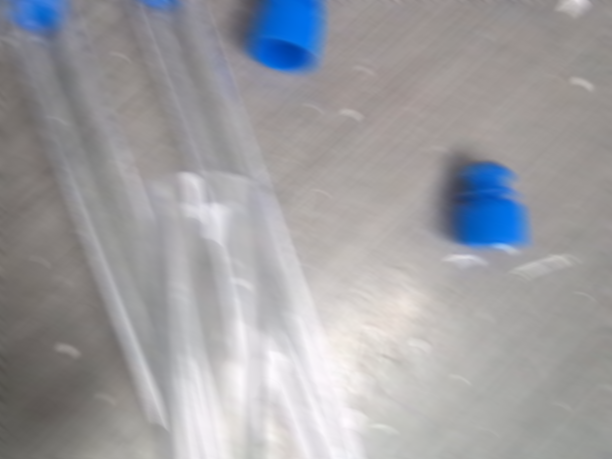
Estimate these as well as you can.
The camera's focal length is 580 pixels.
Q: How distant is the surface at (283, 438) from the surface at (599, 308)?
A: 4 inches
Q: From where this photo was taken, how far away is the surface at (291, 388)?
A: 6 inches
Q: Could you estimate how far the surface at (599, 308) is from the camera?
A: 8 inches
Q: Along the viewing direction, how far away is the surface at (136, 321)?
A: 5 inches
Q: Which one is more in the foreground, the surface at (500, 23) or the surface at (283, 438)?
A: the surface at (283, 438)
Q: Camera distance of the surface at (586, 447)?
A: 8 inches
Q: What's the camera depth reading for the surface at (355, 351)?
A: 6 inches
